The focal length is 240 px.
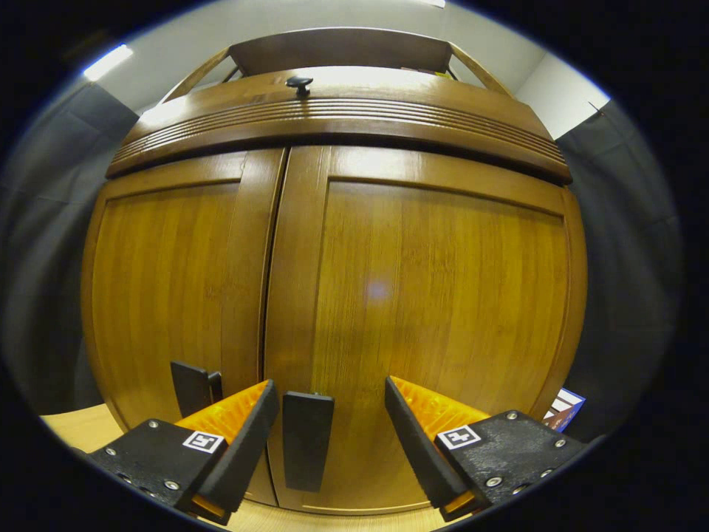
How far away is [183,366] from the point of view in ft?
0.39

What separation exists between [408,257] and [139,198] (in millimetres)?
276

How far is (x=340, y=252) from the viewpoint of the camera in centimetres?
15.9

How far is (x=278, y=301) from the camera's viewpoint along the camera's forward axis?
0.517 feet

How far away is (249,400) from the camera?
109mm

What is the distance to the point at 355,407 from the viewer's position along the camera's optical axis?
148 mm

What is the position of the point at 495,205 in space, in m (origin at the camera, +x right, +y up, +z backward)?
(0.113, 0.054, -0.158)

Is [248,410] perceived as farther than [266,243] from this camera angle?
No

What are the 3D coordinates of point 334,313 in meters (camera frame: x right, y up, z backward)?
(-0.013, -0.036, -0.156)

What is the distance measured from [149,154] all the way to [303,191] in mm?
212

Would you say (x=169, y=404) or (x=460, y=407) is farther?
(x=169, y=404)

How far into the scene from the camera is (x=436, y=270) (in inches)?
6.12

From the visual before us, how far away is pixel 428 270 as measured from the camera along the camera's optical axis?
156 mm

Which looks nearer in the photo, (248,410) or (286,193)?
(248,410)

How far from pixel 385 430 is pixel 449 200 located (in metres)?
0.21

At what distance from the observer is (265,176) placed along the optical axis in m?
0.17

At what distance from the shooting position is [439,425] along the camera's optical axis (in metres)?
0.08

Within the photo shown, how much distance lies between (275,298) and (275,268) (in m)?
0.02

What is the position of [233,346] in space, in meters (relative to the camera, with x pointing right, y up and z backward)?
(-0.092, -0.072, -0.156)

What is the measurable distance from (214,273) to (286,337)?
0.08 m

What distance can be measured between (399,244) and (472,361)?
0.372ft
